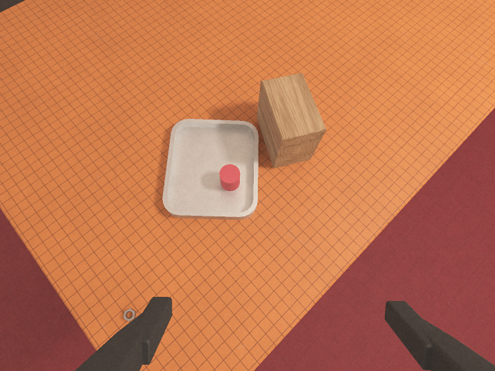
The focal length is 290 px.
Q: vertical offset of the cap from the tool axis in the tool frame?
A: Approximately 0.021m up.
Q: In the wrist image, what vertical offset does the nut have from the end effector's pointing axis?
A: Approximately 0.104m down.
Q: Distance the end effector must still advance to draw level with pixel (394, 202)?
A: Roughly 0.232m ahead of the tips.
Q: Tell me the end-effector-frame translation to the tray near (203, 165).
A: 0.063m left, 0.031m up and 0.240m forward from the fingertips.
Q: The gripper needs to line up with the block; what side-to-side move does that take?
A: It comes to 0.028m right.
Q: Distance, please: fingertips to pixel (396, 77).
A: 0.394m.
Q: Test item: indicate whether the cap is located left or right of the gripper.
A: Left, that's it.
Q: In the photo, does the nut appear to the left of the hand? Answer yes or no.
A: yes
